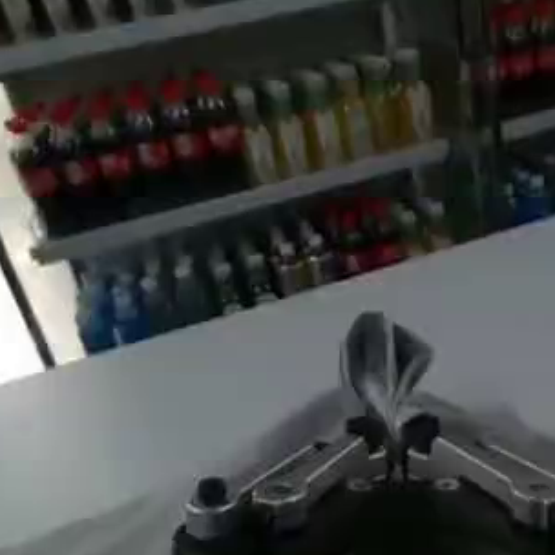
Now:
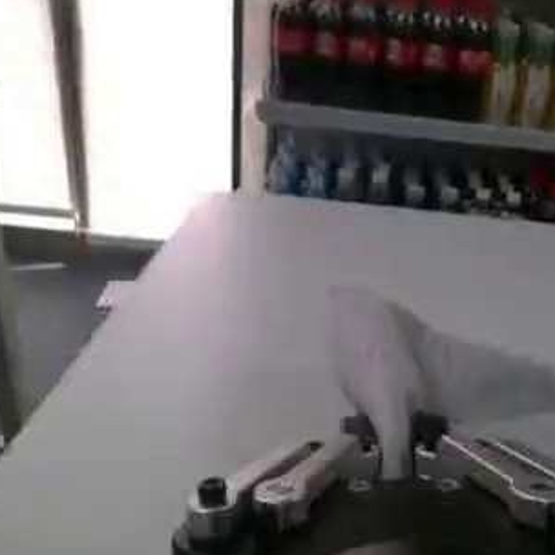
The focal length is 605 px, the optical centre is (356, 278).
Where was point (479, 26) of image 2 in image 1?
[216, 103]
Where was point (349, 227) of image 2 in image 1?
[57, 393]
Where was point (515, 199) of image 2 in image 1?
[318, 242]
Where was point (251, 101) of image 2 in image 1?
[21, 252]
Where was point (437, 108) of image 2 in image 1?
[210, 189]
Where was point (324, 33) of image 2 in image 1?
[69, 162]
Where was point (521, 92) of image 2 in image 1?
[279, 147]
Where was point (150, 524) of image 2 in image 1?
out of view
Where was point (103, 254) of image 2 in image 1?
out of view
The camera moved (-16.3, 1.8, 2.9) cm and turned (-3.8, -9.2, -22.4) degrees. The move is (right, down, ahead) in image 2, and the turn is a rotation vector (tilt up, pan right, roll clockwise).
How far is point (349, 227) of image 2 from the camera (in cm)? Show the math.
In image 1: (57, 393)
Lens distortion: small
Corrected for the turn = (57, 393) rotated by (3.8, 9.2, 22.4) degrees = (157, 251)
Disparity in x = 157 - 349 = -192 px
Pixels from centre = 157 - 356 = -199 px
Depth = (focal length · move right - pixels from centre · move ahead) / disparity = (605 · (-16.3) - (-199) · 2.9) / (-192) = (-9861.5 - (-577.1)) / (-192) = -9284.4 / (-192) = 48.4 cm
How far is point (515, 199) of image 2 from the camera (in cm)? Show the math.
In image 1: (318, 242)
Lens distortion: small
Corrected for the turn = (318, 242) rotated by (3.8, 9.2, 22.4) degrees = (438, 209)
Disparity in x = 438 - 515 = -77 px
Pixels from centre = 438 - 356 = 82 px
Depth = (focal length · move right - pixels from centre · move ahead) / disparity = (605 · (-16.3) - 82 · 2.9) / (-77) = (-9861.5 - 237.8) / (-77) = -10099.3 / (-77) = 131.2 cm
